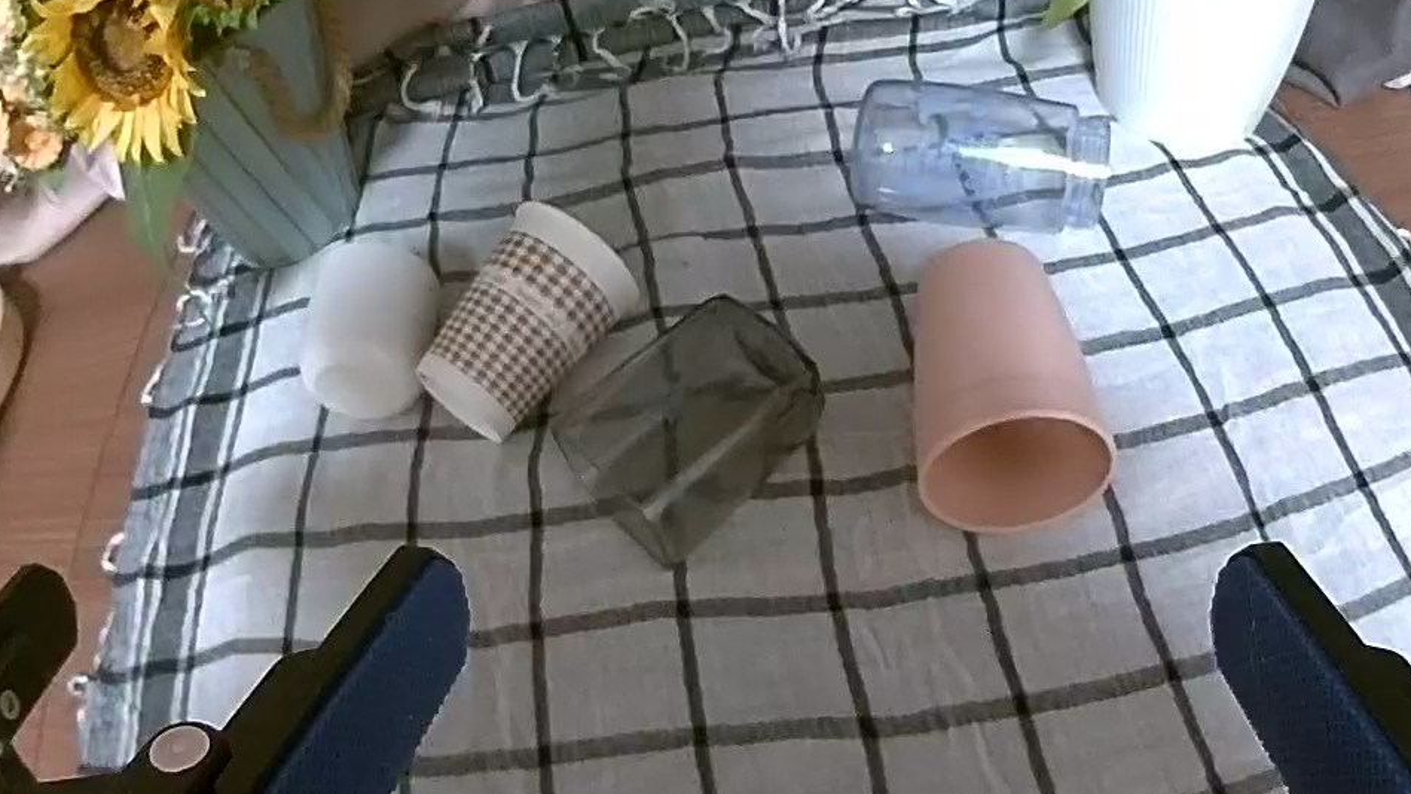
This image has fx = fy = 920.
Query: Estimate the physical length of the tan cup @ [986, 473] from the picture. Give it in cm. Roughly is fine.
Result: around 12 centimetres
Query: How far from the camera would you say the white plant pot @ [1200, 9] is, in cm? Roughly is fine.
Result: around 43 centimetres
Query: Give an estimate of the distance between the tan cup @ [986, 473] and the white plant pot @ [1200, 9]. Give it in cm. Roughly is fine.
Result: around 26 centimetres
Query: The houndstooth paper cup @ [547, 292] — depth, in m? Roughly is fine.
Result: around 0.39 metres
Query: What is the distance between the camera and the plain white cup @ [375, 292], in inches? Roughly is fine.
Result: around 15 inches
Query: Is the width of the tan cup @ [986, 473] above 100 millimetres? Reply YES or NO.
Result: NO
